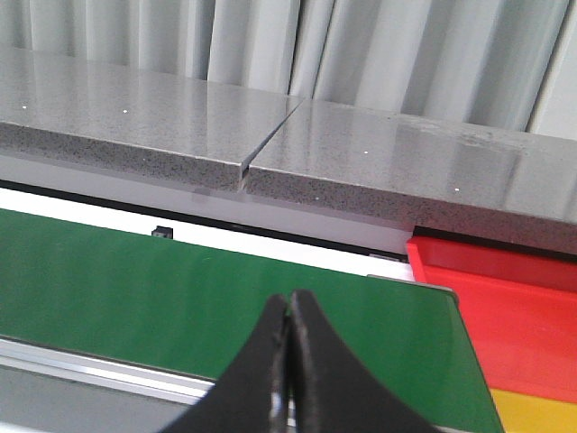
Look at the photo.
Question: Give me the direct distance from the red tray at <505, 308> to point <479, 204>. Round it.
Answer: 5 in

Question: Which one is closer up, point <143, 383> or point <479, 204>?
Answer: point <143, 383>

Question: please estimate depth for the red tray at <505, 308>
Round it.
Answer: 20 in

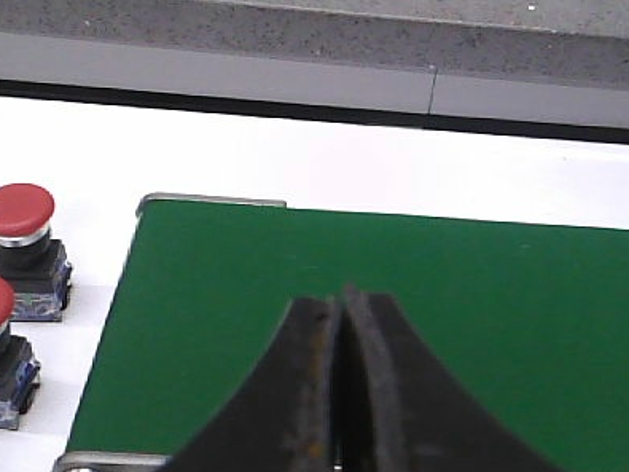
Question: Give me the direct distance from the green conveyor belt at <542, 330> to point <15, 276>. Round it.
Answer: 11 in

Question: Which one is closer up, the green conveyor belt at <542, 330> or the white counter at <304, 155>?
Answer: the green conveyor belt

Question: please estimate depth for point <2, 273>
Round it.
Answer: 17 in

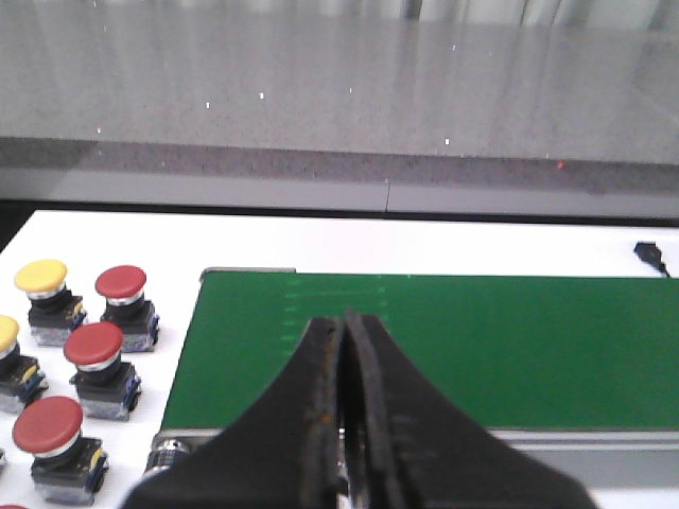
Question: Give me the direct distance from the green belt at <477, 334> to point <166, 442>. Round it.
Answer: 9 in

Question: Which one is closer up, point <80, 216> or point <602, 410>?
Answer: point <602, 410>

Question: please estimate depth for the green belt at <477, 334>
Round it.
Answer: 15 in

